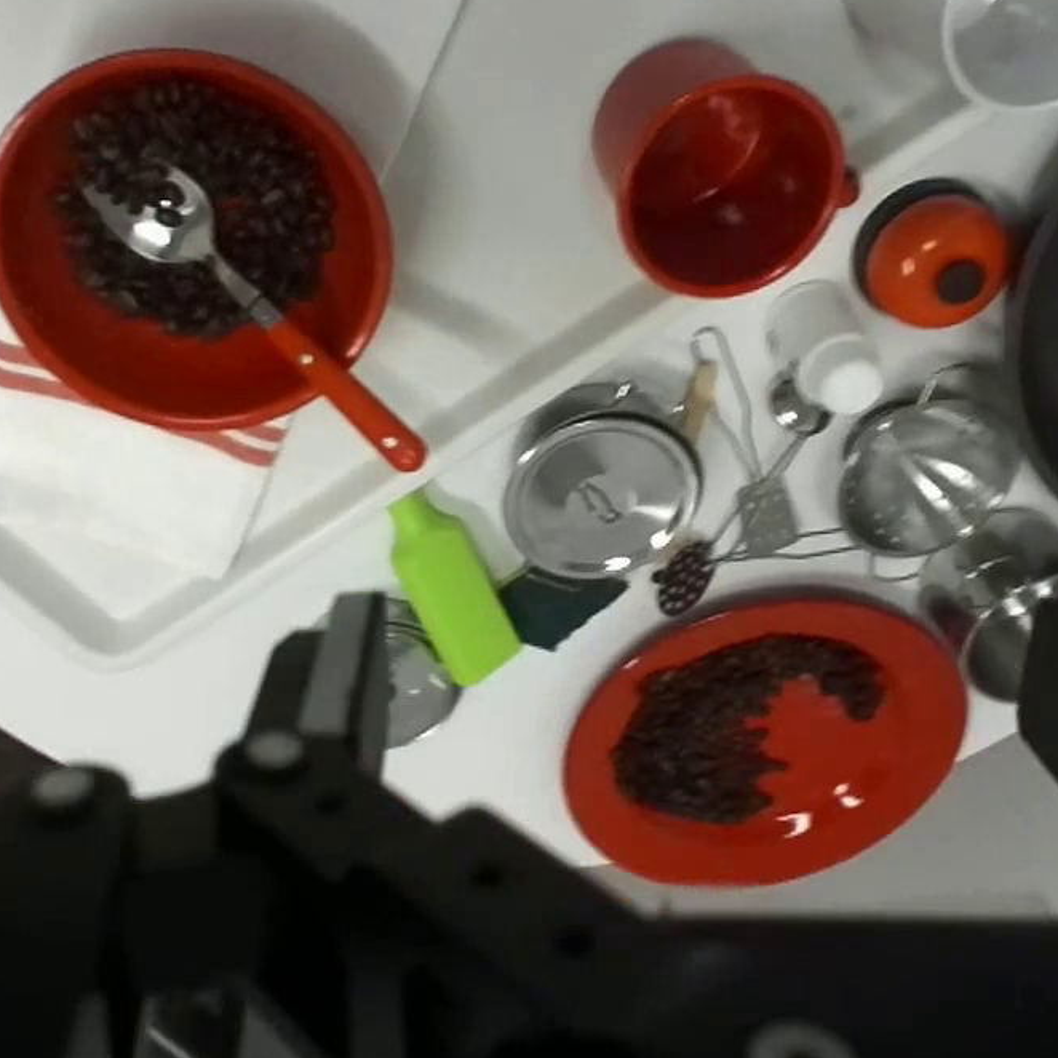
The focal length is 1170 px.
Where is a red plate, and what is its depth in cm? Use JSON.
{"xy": [604, 727], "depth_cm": 66.9}
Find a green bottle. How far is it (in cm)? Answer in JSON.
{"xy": [449, 588], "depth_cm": 57.9}
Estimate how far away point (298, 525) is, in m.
0.602
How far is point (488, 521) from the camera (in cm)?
60.4
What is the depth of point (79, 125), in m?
0.470
